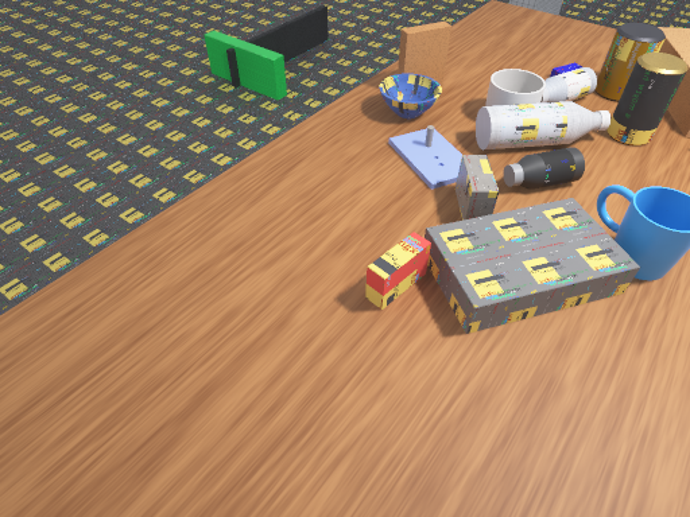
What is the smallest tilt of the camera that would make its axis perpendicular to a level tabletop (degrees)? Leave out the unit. 44
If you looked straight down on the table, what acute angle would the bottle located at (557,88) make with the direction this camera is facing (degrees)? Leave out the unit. 61
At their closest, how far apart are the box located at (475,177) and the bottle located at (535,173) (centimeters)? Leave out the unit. 3.6
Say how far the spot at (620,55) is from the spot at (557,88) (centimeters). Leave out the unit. 11.7
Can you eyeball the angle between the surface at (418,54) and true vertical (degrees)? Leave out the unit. 0
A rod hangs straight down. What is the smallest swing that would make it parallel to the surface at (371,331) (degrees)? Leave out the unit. 90
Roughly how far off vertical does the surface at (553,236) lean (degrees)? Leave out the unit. 90
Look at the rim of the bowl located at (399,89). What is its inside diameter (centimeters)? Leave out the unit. 9.2
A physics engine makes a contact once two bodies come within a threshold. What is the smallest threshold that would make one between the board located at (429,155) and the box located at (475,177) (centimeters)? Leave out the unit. 1.3
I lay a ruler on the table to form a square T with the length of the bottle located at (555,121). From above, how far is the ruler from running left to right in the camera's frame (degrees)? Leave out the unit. 83
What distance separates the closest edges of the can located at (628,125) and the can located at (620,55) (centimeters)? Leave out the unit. 7.4
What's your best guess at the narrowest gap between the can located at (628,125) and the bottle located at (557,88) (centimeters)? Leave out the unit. 7.6
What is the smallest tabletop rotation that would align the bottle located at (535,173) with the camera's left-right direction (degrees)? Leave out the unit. 16
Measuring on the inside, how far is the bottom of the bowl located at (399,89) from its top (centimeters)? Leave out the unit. 4.0
